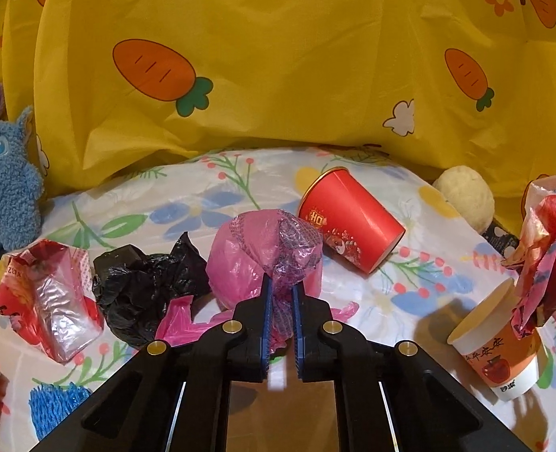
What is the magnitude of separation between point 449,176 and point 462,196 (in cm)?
5.1

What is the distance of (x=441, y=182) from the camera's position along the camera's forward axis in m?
0.367

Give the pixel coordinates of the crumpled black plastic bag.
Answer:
[145, 285]

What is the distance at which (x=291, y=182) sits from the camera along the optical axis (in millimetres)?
318

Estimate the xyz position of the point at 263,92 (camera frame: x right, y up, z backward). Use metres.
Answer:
(-0.019, 0.174, -0.285)

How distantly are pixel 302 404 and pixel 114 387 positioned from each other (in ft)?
0.387

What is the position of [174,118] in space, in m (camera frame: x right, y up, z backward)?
(-0.156, 0.160, -0.318)

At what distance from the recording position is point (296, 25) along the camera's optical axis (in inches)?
8.25

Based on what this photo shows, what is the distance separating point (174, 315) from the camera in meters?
0.131

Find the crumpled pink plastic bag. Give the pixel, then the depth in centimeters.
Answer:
(261, 254), 12.2 centimeters

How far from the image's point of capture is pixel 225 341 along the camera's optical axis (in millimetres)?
70

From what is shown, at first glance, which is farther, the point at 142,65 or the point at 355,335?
the point at 142,65

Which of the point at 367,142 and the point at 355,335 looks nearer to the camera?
the point at 355,335

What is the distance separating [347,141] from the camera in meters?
0.347

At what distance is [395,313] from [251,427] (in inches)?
5.54

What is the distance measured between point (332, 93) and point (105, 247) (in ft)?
1.066

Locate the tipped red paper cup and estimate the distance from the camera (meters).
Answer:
(350,225), 0.194 meters

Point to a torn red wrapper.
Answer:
[44,294]

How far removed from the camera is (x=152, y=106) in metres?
0.293

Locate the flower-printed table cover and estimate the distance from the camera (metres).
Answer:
(221, 190), 0.296 metres

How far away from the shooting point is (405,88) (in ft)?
0.848

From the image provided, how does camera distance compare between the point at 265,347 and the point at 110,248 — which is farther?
the point at 110,248
